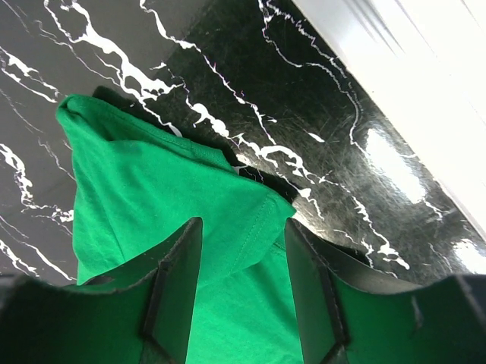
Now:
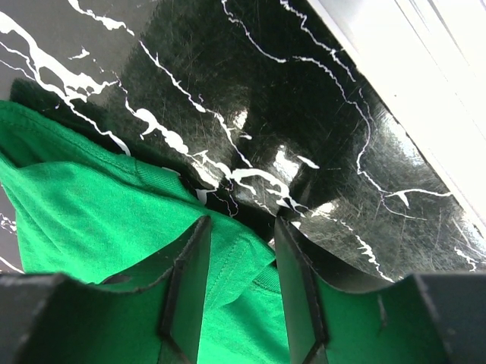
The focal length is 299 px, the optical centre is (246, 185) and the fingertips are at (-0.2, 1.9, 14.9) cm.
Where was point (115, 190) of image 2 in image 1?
[172, 163]
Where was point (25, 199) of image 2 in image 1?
[98, 174]
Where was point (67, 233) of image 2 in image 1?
[123, 206]
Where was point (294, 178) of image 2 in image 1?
[306, 151]
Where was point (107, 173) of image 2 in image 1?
[168, 149]
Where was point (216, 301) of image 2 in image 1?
[245, 259]
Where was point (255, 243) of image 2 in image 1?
[280, 202]
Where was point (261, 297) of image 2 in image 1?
[280, 261]
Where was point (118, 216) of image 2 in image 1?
[171, 186]
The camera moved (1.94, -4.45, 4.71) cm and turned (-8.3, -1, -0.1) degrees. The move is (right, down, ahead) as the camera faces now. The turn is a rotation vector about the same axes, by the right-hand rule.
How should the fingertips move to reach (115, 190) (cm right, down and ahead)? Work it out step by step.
Same point in image 1: (172, 163)
Lens distortion: small
Without the rotation = (172, 163) rotated by (8.3, 1, 0.1) degrees = (176, 119)
Shift in y = 119 - 190 = -71 px
Pixels from centre = 119 - 185 = -66 px
Depth = (focal length × move down - pixels from centre × move ahead) / shift = (299 × (-4.45) - (-66) × 4.71) / (-71) = (-1330.55 - (-310.86)) / (-71) = -1019.69 / (-71) = 14.4 cm
Right of the camera = (x - centre x) × depth / focal length = (115 - 246) × 14.4 / 299 = -6.3 cm
Down from the camera = (y - centre y) × depth / focal length = (190 - 185) × 14.4 / 299 = 0.2 cm
Offset = (right, down, depth) - fingertips = (-6.3, 0.2, 14.4) - (-0.2, 1.9, 14.9) = (-6.1, -1.7, -0.5) cm
Would closing now pinch that exact spot? no
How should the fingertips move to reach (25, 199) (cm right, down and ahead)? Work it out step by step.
Same point in image 1: (98, 174)
Lens distortion: small
Without the rotation = (98, 174) rotated by (8.3, 1, 0.1) degrees = (102, 130)
Shift in x = 102 - 25 = 77 px
Pixels from centre = 102 - 246 = -144 px
Depth = (focal length × move right - pixels from centre × move ahead) / shift = (299 × 1.94 - (-144) × 4.71) / 77 = (580.06 - (-678.24)) / 77 = 1258.3 / 77 = 16.3 cm
Right of the camera ≈ -12.2 cm
Down from the camera ≈ 0.8 cm
Offset = (right, down, depth) - fingertips = (-12.2, 0.8, 16.3) - (-0.2, 1.9, 14.9) = (-12.0, -1.1, 1.4) cm
Would closing now pinch that exact spot? no
